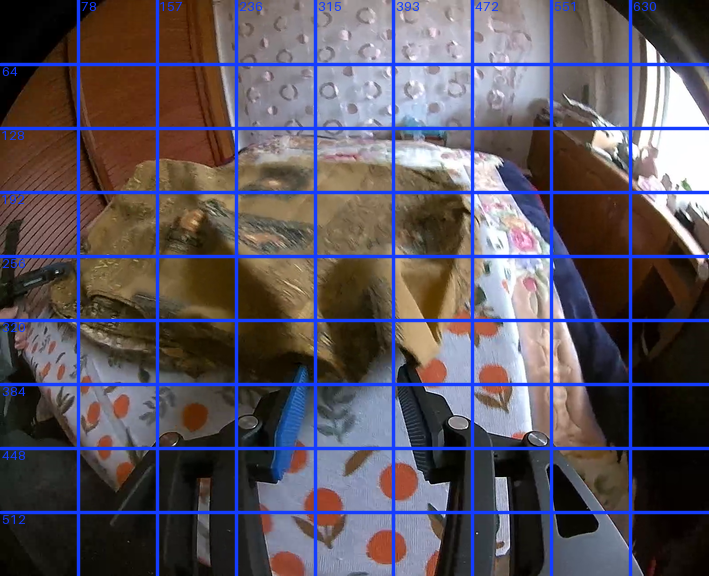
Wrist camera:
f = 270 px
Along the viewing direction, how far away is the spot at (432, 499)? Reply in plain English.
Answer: Looks like 11.2 centimetres.
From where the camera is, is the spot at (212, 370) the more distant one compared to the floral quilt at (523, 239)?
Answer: No.
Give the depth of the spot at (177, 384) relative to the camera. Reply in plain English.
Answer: The camera is 15.6 centimetres from the spot at (177, 384).
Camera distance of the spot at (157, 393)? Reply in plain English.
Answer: I'd say 15.1 centimetres.
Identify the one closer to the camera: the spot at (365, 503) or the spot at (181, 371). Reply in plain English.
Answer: The spot at (365, 503) is closer.
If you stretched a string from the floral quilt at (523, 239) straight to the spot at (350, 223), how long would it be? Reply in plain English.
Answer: ~67.1 centimetres
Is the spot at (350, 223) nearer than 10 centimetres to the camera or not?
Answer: No.
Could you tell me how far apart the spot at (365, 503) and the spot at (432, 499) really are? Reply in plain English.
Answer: approx 3.5 centimetres
